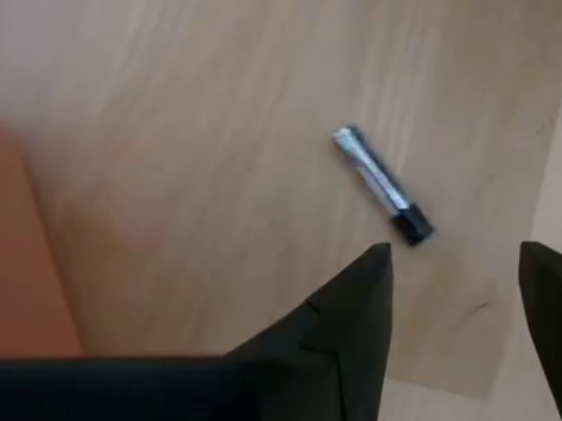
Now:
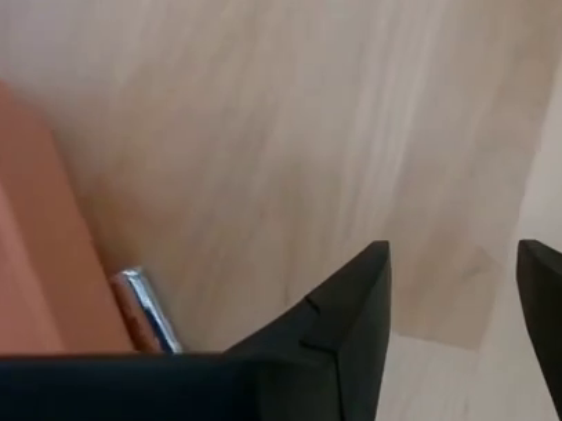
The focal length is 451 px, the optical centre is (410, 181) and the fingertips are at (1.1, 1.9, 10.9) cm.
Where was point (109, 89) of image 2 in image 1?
[86, 114]
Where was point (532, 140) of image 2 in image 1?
[541, 157]
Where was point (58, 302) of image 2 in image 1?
out of view
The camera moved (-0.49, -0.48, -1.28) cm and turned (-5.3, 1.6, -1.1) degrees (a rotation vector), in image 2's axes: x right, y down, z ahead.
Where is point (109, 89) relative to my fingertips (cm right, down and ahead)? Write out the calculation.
Match in image 1: (86, 114)
Lens distortion: small
Without the rotation = (86, 114) rotated by (5.3, -1.6, 1.1) degrees = (62, 62)
Disparity in x = 62 - 109 = -47 px
Pixels from centre = 62 - 410 = -348 px
Depth = (focal length * move right - pixels from centre * move ahead) / disparity = (451 * (-0.49) - (-348) * (-1.28)) / (-47) = (-220.99 - 445.44) / (-47) = -666.43 / (-47) = 14.2 cm
Right of the camera = (x - centre x) * depth / focal length = (109 - 410) * 14.2 / 451 = -9.5 cm
Down from the camera = (y - centre y) * depth / focal length = (89 - 181) * 14.2 / 451 = -2.9 cm
From the fingertips = (right, down, depth) - fingertips = (-9.5, -2.9, 14.2) - (1.1, 1.9, 10.9) = (-10.6, -4.8, 3.3) cm
Between the fingers? no
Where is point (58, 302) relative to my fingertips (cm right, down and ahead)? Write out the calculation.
Match in image 1: out of view, so can't triangulate
Depth ~ 9.9 cm
Right of the camera = (x - centre x) * depth / focal length = (58 - 410) * 9.9 / 451 = -7.7 cm
Down from the camera = (y - centre y) * depth / focal length = (302 - 181) * 9.9 / 451 = 2.7 cm
From the fingertips = (right, down, depth) - fingertips = (-7.7, 2.7, 9.9) - (1.1, 1.9, 10.9) = (-8.8, 0.8, -1.0) cm
Between the fingers? no
